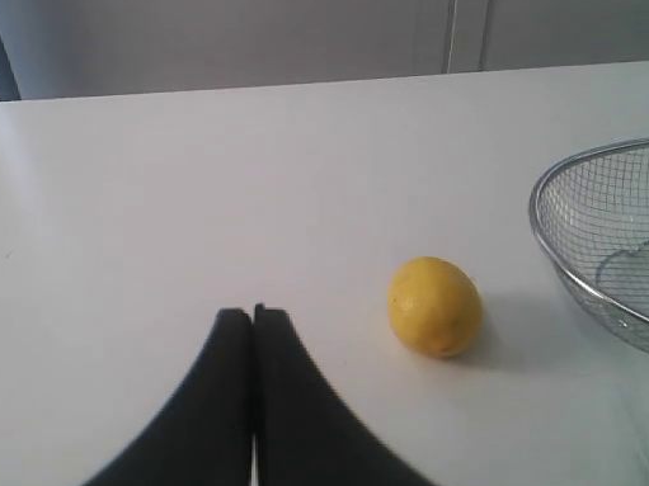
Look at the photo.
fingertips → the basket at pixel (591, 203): 42.6 centimeters
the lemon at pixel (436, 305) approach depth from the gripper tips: 21.7 centimeters
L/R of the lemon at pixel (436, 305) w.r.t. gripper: right
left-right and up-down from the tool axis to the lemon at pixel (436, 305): 11.1 centimeters right; 12.1 centimeters down
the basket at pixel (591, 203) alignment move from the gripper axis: 25.3 centimeters right; 10.1 centimeters down
